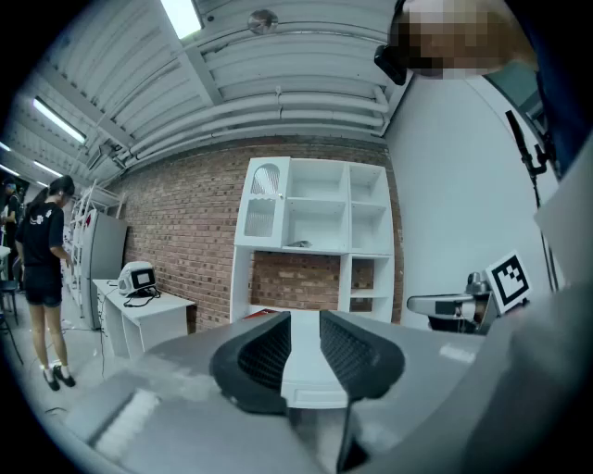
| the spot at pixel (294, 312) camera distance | 91.9 cm |
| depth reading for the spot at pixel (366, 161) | 121.3 cm |
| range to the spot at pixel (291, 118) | 105.4 cm |
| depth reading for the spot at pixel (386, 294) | 78.8 cm |
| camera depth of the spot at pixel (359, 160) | 121.8 cm |
